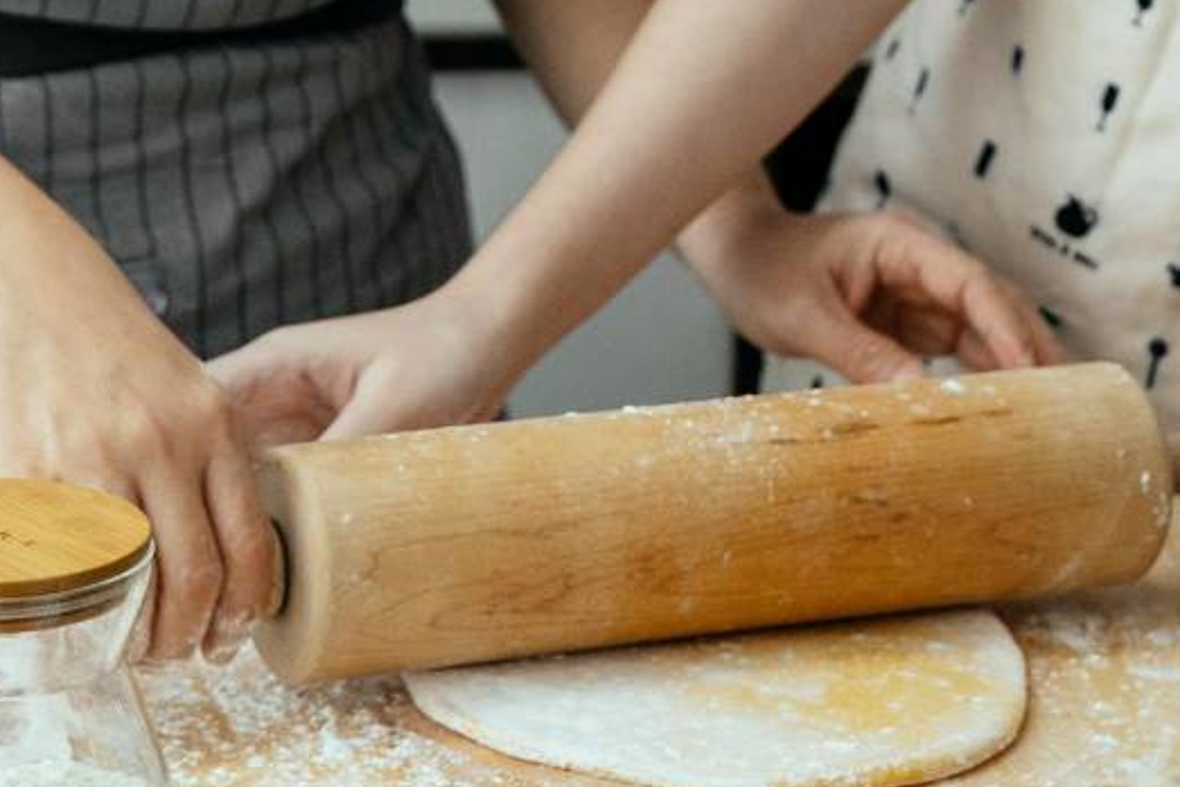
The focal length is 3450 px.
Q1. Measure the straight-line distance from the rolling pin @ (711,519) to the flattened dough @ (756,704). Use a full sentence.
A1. The 3D distance between the rolling pin @ (711,519) and the flattened dough @ (756,704) comes to 6.5 centimetres.

